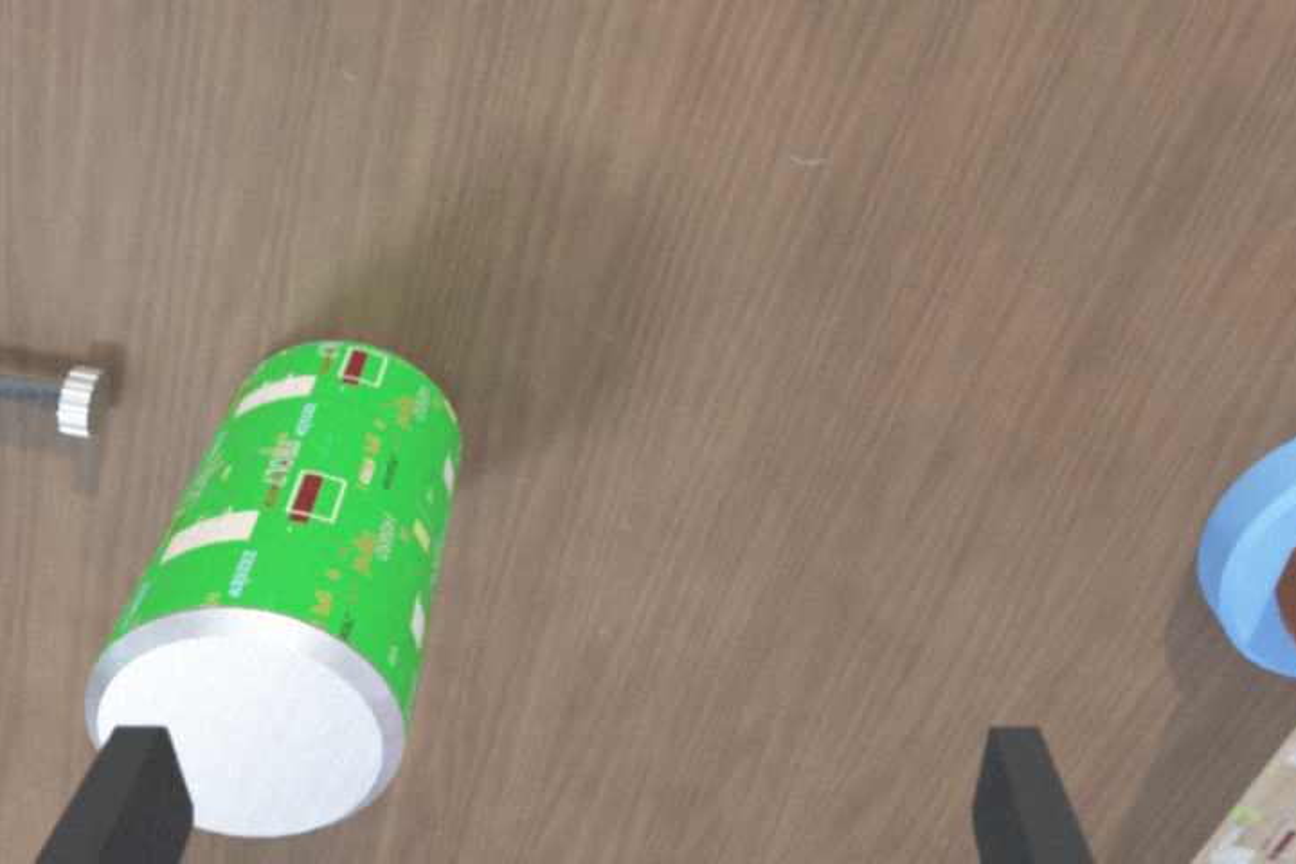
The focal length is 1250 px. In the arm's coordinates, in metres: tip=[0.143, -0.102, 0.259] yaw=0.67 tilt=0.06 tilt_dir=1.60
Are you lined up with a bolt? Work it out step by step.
Bolt: at (71, 400)
Where the gripper would land: (603, 145)
Error right in the picture ≈ -0.144 m
Error up in the picture ≈ -0.063 m
Picture right, in the arm's axes = (cos(yaw), sin(yaw)) = (cos(0.67), sin(0.67)) = (0.784, 0.621)
Picture up, in the arm's axes = (-sin(yaw), cos(yaw)) = (-0.621, 0.784)
Move = error right · picture right + error up · picture up = -0.144 · (0.784, 0.621) + (-0.063) · (-0.621, 0.784) = (-0.074, -0.139) m
Target = tip + move = (0.143, -0.102) + (-0.074, -0.139) = (0.069, -0.241) m
Distance to move = √((-0.074)² + (-0.139)²) = 0.157 m
Lined up (within 0.02 m)? 0.157 ≥ 0.02, so no
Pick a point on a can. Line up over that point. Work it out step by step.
Can: at (292, 593)
Where the gripper would land: (603, 145)
Error right in the picture ≈ -0.063 m
Error up in the picture ≈ -0.056 m
Picture right, in the arm's axes = (cos(yaw), sin(yaw)) = (cos(0.67), sin(0.67)) = (0.784, 0.621)
Picture up, in the arm's axes = (-sin(yaw), cos(yaw)) = (-0.621, 0.784)
Move = error right · picture right + error up · picture up = -0.063 · (0.784, 0.621) + (-0.056) · (-0.621, 0.784) = (-0.015, -0.083) m
Target = tip + move = (0.143, -0.102) + (-0.015, -0.083) = (0.128, -0.185) m
Distance to move = √((-0.015)² + (-0.083)²) = 0.084 m
Already lined up (within 0.02 m)? 0.084 ≥ 0.02, so no
